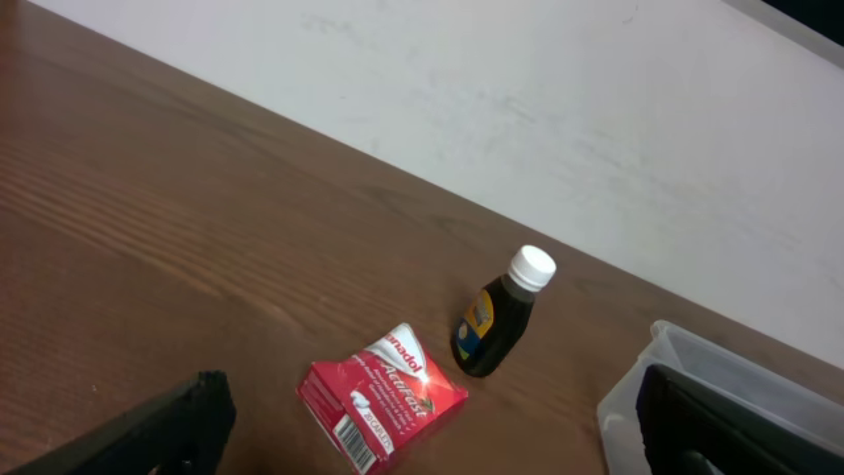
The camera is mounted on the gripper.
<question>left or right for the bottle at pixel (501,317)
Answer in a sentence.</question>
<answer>Horizontally, the bottle at pixel (501,317) is offset from the gripper to the right.</answer>
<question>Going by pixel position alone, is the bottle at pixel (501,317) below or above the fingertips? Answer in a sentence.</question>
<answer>In the picture, the bottle at pixel (501,317) is above the fingertips.</answer>
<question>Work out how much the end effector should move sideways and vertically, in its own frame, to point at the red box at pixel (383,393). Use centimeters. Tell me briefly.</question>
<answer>It's 2.5 centimeters left and 12.3 centimeters down.</answer>
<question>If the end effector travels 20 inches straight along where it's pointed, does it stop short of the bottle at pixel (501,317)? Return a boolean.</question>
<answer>false</answer>
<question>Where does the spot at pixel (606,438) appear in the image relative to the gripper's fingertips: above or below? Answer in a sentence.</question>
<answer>The spot at pixel (606,438) appears below the gripper's fingertips in the image.</answer>
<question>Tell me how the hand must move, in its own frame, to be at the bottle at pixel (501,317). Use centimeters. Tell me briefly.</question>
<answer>Go 5.7 centimeters right, 12.1 centimeters down and 19.0 centimeters forward.</answer>
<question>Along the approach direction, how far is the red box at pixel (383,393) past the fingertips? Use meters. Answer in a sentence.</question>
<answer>Along the gripper's pointing direction, the red box at pixel (383,393) lies ahead of the fingertips by 0.117 meters.</answer>
